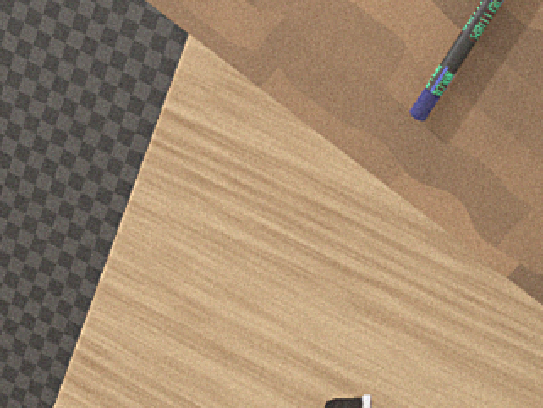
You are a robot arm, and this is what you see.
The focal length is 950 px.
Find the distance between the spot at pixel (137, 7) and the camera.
1.248 m.
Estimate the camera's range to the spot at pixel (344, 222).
0.457 m.
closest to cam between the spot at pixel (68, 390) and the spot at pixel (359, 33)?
The spot at pixel (359, 33).
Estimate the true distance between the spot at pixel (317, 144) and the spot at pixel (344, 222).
0.040 m.
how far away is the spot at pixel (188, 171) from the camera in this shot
0.483 m.
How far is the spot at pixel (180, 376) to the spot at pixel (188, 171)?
0.108 m.
